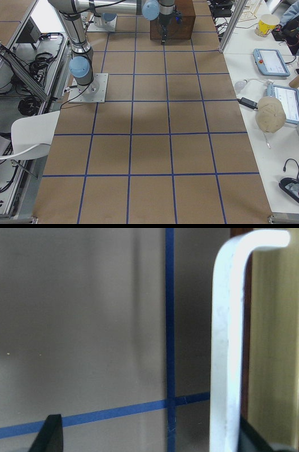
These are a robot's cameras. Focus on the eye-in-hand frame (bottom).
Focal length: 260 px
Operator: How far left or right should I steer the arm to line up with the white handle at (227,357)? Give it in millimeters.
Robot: right by 39mm
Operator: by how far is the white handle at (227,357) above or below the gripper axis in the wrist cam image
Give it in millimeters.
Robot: up by 46mm
